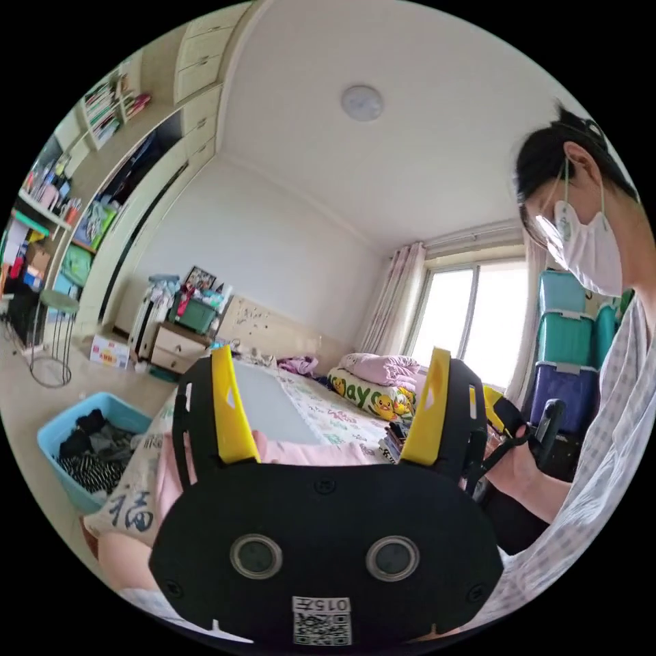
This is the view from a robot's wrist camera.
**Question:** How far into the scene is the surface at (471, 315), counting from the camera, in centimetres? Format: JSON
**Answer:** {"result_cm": 189.2}

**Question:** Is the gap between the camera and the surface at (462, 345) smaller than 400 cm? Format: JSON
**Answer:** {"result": true}

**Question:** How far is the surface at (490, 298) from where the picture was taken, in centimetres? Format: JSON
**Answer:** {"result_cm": 173.2}

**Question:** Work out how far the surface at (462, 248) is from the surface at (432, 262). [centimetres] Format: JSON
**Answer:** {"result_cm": 50.3}

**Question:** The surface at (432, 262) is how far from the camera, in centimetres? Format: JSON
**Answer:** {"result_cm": 246.1}

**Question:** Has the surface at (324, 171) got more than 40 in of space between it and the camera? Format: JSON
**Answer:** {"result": true}

